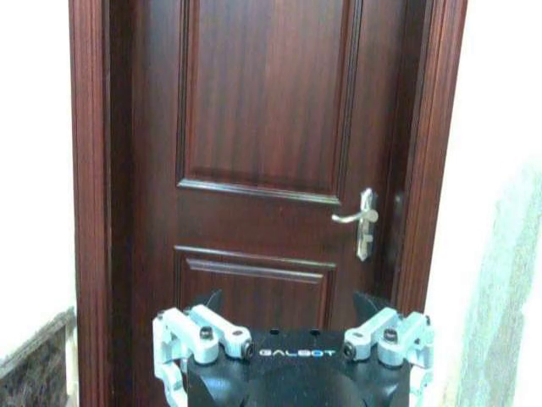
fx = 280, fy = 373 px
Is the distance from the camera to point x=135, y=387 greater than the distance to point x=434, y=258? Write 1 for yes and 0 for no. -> 1
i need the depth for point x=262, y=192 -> 29.3 in.
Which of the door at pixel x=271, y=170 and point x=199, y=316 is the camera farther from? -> The door at pixel x=271, y=170.
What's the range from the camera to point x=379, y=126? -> 28.4 in.
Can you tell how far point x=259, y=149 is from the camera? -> 29.0 in.
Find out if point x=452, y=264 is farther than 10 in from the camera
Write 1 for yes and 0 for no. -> 1
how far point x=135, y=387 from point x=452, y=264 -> 35.8 in.
